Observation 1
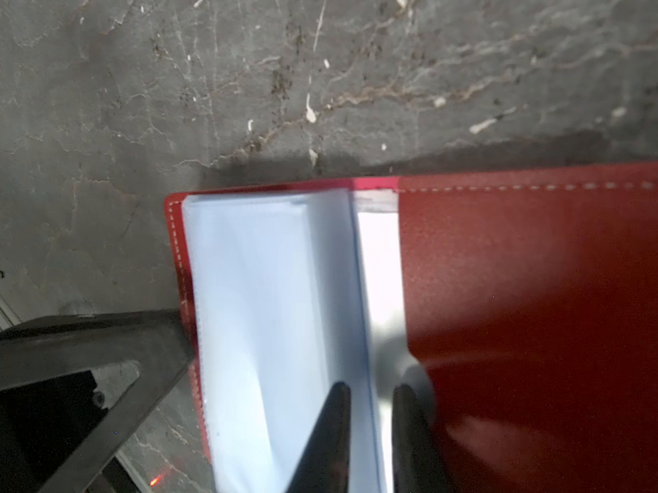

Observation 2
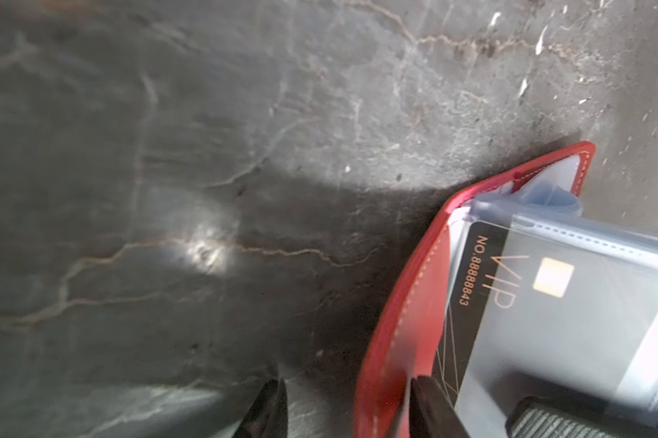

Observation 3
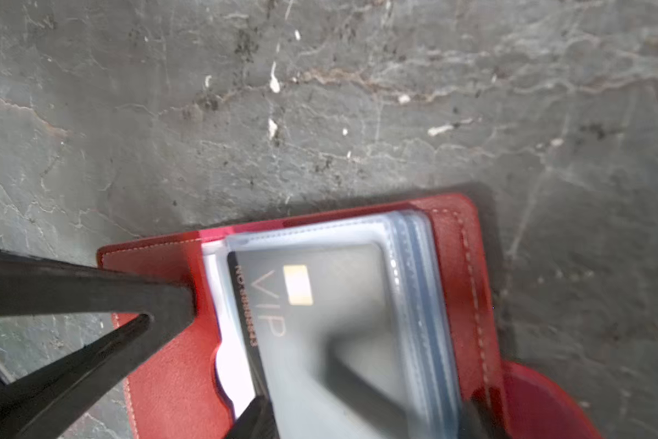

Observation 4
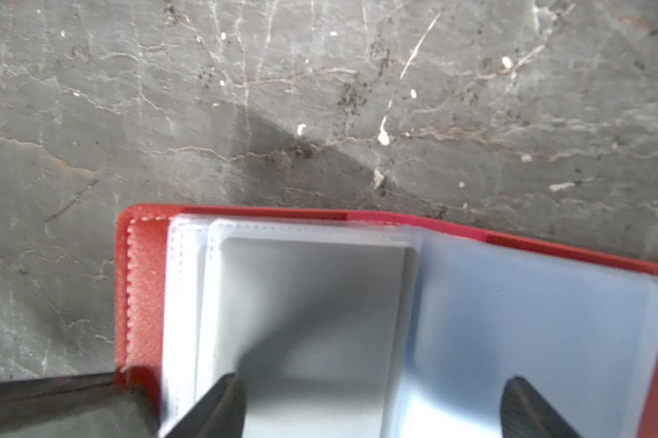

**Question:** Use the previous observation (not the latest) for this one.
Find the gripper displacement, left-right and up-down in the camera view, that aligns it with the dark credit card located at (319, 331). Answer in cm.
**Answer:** 1.3 left, then 1.0 up

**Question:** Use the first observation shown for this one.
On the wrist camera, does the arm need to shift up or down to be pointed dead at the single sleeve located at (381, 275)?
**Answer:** up

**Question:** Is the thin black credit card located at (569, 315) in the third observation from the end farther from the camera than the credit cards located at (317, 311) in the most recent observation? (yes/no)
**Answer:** yes

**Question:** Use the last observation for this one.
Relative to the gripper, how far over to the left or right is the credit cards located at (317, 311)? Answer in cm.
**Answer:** 1.4 left

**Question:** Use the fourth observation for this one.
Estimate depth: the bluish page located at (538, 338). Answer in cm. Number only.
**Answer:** 9.7

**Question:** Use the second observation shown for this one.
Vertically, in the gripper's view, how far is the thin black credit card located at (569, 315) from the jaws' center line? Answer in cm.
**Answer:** 0.4 up

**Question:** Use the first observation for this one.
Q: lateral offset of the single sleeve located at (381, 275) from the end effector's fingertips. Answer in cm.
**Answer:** 0.3 right

